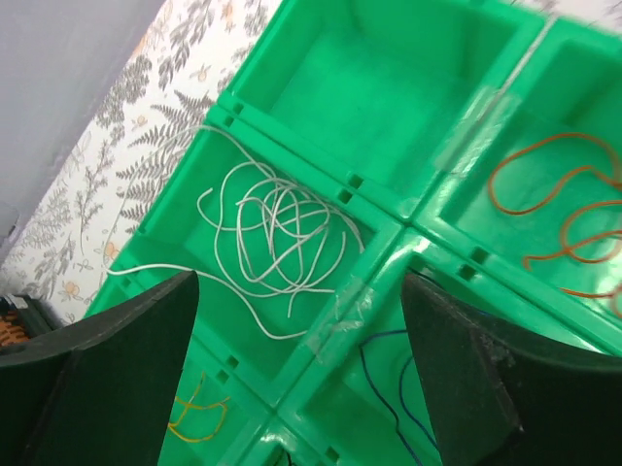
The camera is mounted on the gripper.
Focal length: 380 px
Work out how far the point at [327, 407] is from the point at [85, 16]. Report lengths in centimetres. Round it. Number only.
38
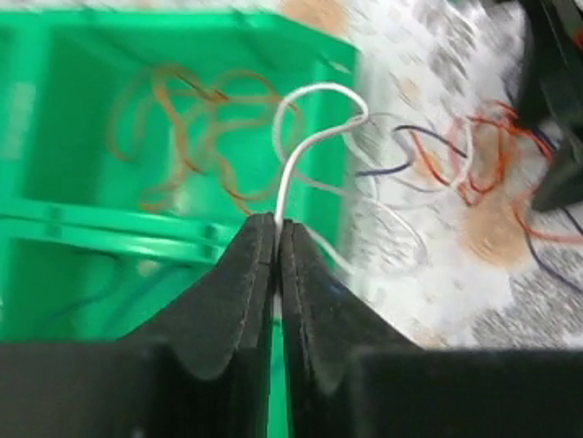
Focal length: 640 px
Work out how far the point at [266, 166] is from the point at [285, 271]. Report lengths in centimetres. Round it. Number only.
29
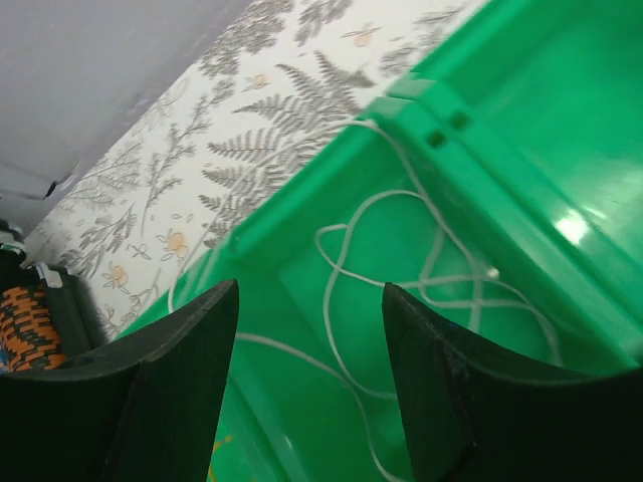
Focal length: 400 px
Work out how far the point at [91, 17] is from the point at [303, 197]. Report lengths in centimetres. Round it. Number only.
19
